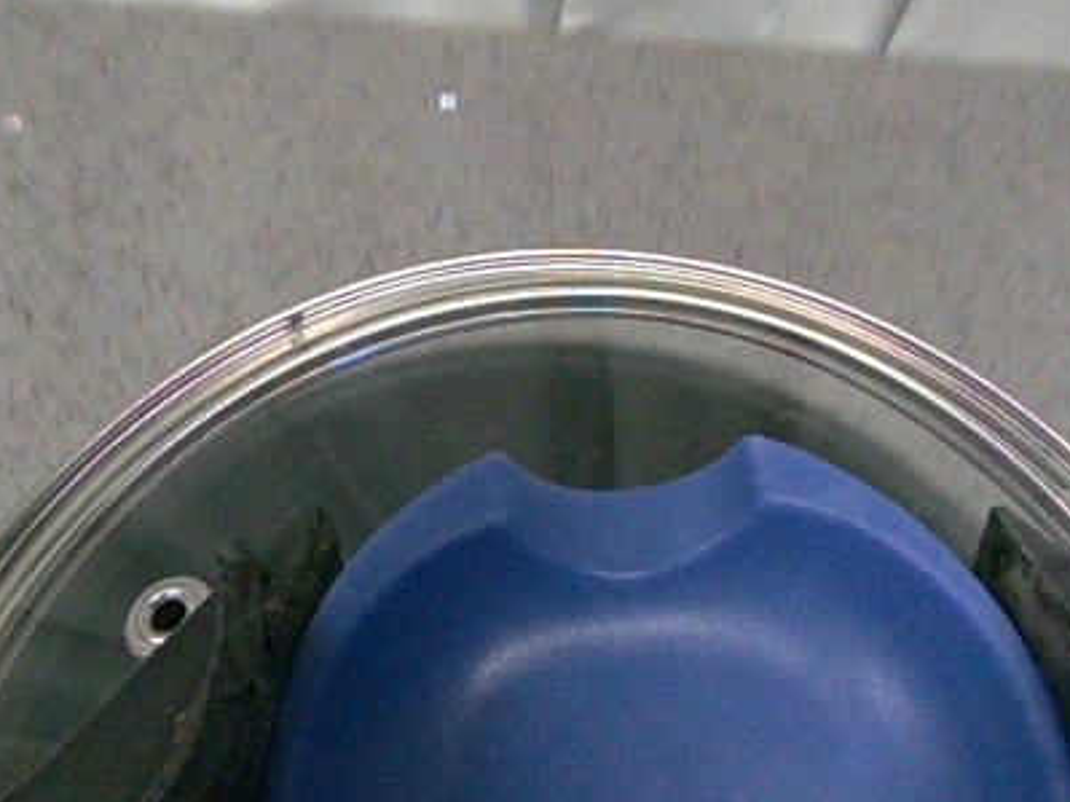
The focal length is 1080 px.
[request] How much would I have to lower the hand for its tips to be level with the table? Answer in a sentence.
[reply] The drop is 149 millimeters.
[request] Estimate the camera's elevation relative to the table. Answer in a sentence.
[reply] The camera is at 240 millimeters.
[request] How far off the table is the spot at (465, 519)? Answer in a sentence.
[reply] It's 164 millimeters up.
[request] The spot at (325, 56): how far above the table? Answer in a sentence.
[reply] Its height is 0 millimeters.
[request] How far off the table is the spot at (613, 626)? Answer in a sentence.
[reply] Its height is 158 millimeters.
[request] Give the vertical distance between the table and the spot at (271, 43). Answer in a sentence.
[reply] Its height is 0 millimeters.
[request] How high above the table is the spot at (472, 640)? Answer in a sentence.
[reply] Its height is 157 millimeters.
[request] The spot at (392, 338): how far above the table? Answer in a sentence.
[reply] Its height is 115 millimeters.
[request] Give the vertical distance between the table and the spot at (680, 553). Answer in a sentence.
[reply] Its height is 162 millimeters.
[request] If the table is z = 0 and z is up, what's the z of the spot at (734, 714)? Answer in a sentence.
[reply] It's 157 millimeters up.
